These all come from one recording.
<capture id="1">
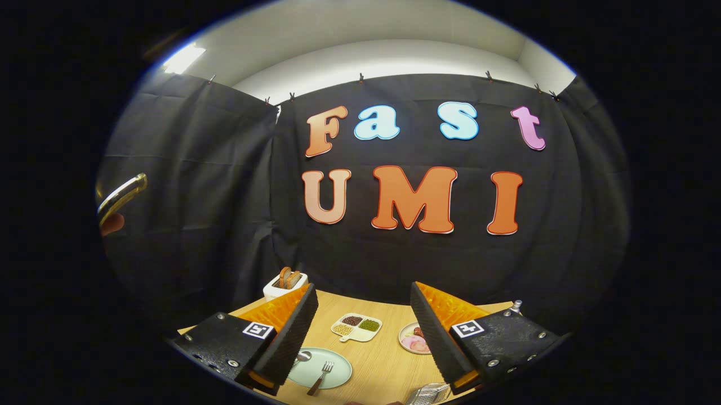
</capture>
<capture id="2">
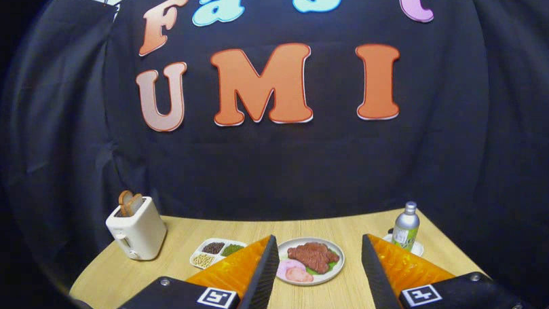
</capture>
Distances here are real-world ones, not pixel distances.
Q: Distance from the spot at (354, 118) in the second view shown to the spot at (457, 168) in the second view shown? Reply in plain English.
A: Straight-line distance, the spot at (457, 168) in the second view shown to the spot at (354, 118) in the second view shown: 507 mm.
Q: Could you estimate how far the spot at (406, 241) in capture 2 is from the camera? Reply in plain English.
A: The z-distance from the camera to the spot at (406, 241) in capture 2 is 445 mm.
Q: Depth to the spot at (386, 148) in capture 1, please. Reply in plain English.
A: The spot at (386, 148) in capture 1 has a depth from the camera of 797 mm.
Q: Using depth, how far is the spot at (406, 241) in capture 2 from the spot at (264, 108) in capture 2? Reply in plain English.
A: In the real scene, the spot at (406, 241) in capture 2 and the spot at (264, 108) in capture 2 are separated by 655 mm, point to point.
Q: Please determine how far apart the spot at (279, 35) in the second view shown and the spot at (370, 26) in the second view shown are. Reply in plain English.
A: The spot at (279, 35) in the second view shown and the spot at (370, 26) in the second view shown are 320 mm apart.
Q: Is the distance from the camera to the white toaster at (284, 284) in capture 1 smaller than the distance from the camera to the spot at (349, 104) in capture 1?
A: yes
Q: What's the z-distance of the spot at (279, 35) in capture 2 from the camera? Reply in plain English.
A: The spot at (279, 35) in capture 2 is at a depth of 674 mm.
